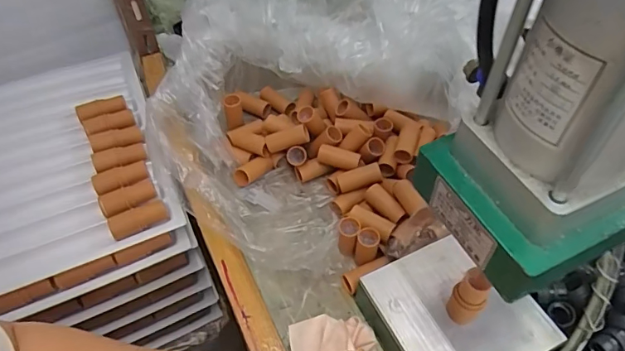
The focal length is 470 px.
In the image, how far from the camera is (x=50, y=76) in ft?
2.092

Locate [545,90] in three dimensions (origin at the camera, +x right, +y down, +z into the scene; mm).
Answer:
(95, -35, 195)

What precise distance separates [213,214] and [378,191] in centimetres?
16.8

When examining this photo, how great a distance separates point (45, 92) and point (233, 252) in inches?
14.19

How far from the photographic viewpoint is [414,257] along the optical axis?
42.6 cm

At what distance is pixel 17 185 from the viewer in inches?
20.53

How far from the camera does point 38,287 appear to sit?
0.462m

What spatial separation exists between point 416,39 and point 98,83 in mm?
416

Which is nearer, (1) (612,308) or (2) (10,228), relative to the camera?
(1) (612,308)

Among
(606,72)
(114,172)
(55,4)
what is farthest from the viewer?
(55,4)

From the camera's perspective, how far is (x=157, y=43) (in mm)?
657

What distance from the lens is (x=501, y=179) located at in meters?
0.236

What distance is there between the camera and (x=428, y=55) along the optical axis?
18.76 inches

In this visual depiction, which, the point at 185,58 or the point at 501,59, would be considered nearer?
the point at 501,59

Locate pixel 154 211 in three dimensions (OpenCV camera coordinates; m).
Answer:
(-0.163, 0.037, 0.489)

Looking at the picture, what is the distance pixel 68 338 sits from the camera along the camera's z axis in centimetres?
35.5

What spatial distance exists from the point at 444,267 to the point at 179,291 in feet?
1.070

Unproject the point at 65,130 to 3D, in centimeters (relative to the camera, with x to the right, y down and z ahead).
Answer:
(-29.5, -5.4, 56.5)

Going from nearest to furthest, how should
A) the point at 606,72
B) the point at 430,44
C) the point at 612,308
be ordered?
the point at 606,72 < the point at 612,308 < the point at 430,44

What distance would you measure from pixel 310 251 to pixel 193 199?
12.9cm

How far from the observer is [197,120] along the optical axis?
51.2 centimetres

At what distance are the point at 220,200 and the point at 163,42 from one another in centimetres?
31.5
